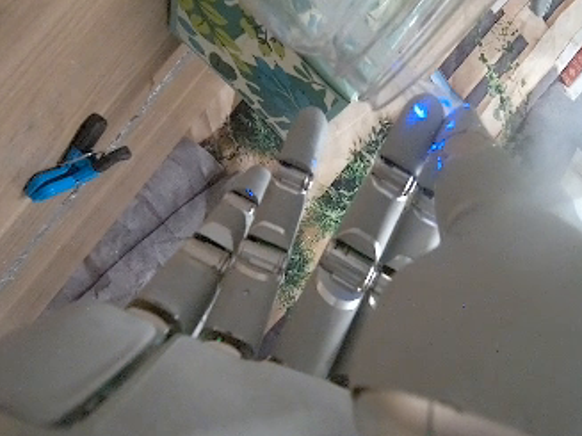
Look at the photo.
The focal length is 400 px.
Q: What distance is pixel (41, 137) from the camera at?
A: roughly 270 millimetres
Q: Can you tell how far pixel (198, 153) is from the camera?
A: roughly 676 millimetres
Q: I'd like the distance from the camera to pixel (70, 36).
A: roughly 228 millimetres
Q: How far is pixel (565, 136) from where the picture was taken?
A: roughly 860 millimetres
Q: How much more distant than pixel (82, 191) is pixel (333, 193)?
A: roughly 304 millimetres
